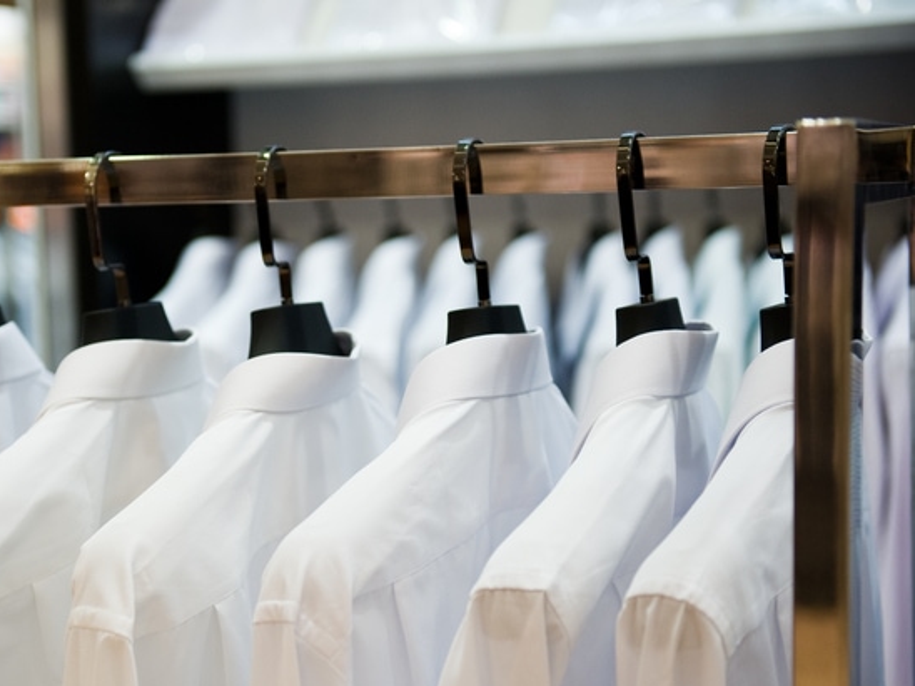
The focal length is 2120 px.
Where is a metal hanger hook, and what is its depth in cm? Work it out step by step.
Location: (463, 212)
Edge pixels: (463, 139), (481, 306)
Span in pixels = sqrt((481 - 463)^2 + (306 - 139)^2) = 168 px
Physical span: about 9.9 cm
Depth = focal length * physical span / span in pixels = 2120 * 9.9 / 168 = 124.9 cm
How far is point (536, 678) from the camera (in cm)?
114.0
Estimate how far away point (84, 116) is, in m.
1.973
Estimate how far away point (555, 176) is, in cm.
124.0
